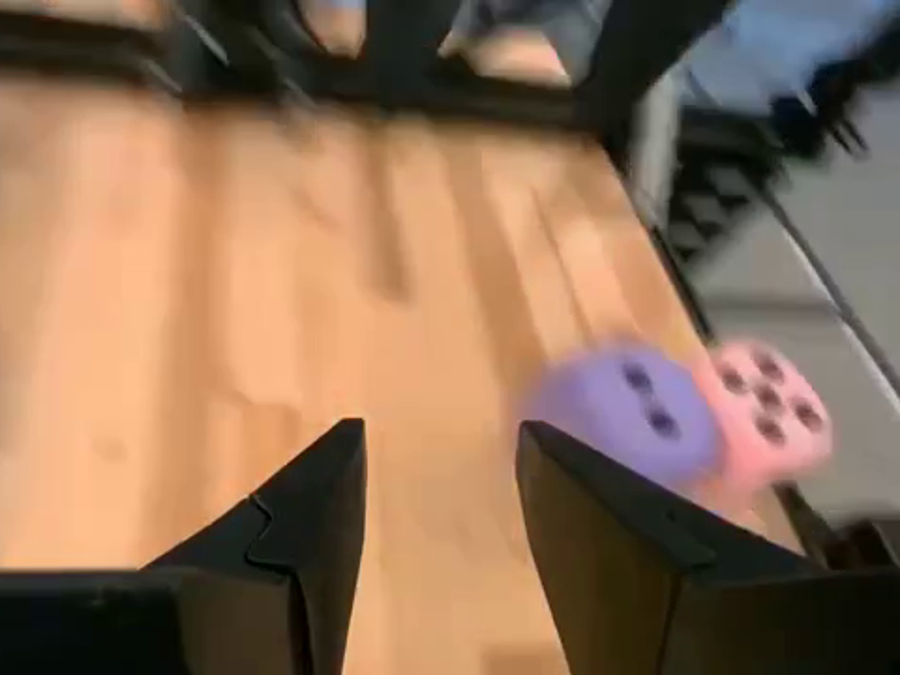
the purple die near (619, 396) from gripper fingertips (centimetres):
24.4
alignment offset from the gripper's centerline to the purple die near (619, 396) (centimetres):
11.0 to the right and 8.3 down
